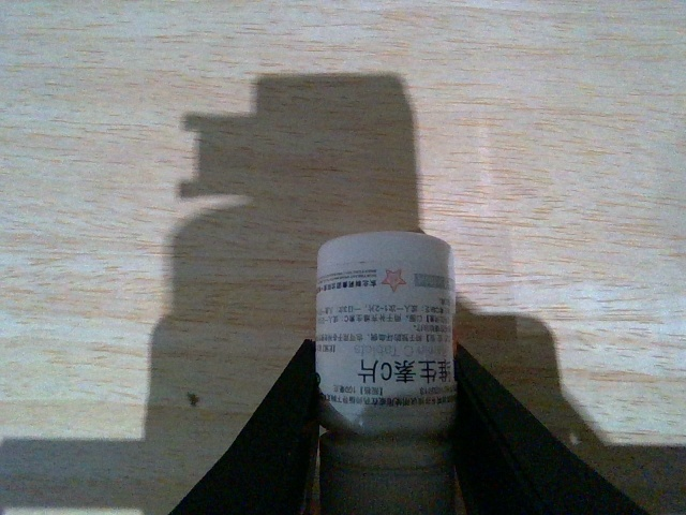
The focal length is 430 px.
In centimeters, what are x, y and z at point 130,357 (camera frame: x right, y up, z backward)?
(-5.6, -2.5, -11.1)

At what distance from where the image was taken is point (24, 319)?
113 millimetres

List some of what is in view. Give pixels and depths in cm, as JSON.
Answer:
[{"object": "medicine bottle", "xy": [383, 311], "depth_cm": 8.3}]

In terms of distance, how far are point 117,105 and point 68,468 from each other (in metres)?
0.099

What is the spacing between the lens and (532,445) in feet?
0.224

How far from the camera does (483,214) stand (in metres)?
0.113

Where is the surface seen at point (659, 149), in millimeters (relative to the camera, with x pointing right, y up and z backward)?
(86, 31, -115)

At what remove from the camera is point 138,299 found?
0.372 feet

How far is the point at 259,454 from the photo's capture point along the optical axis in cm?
6.7

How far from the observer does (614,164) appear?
0.375ft

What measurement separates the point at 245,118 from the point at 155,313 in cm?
6.0

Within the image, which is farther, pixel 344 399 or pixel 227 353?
pixel 227 353

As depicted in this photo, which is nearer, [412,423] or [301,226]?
[412,423]

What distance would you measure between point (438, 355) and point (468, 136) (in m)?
0.065

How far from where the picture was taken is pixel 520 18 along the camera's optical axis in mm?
124

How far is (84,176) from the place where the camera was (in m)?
0.120
